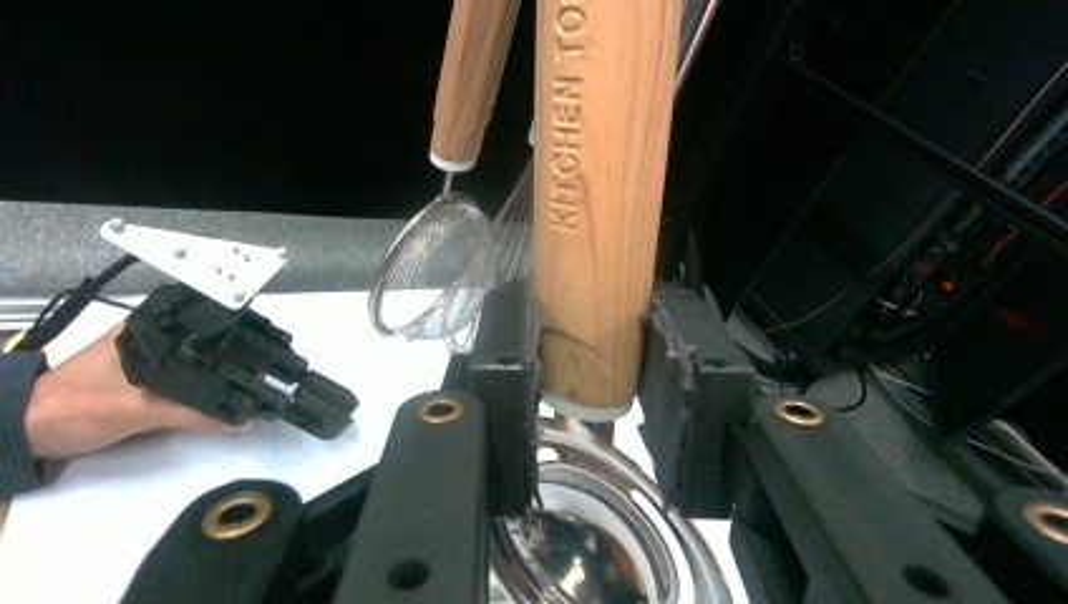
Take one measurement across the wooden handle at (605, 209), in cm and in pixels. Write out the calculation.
True size ≈ 2.1 cm
Endpoints: (536, 206), (662, 212)
Apparent size = √((662 - 536)² + (212 - 206)²) = 126 px
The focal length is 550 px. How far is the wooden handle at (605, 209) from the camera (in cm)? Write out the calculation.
Depth = focal length · true size / apparent size = 550 · 2.1 / 126 = 9.2 cm
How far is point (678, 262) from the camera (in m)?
1.635
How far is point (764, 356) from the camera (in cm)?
166.8
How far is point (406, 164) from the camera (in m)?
1.409
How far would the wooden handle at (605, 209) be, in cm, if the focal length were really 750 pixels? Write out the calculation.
Depth = focal length · true size / apparent size = 750 · 2.1 / 126 = 12.5 cm
